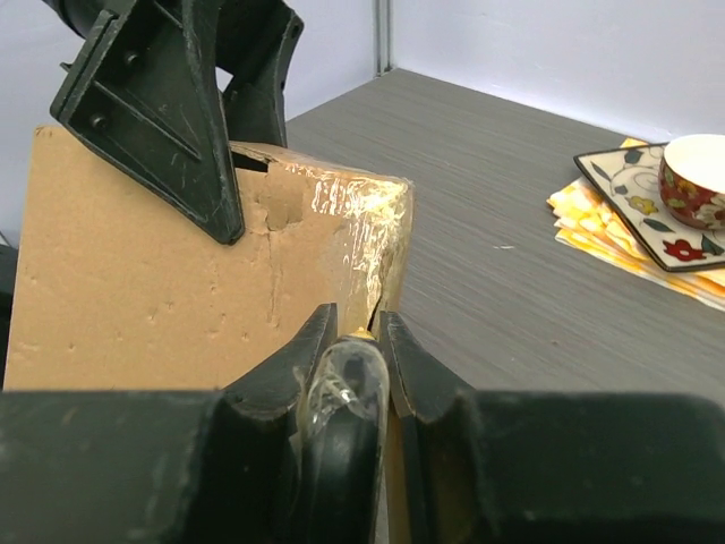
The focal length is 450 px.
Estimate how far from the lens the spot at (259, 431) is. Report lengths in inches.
1.7 in
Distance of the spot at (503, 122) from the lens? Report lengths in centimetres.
68.3 cm
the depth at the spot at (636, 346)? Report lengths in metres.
0.387 m
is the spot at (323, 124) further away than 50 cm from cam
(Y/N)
Y
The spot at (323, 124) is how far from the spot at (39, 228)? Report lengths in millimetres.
555 mm
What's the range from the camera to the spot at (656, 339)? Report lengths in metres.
0.391 m
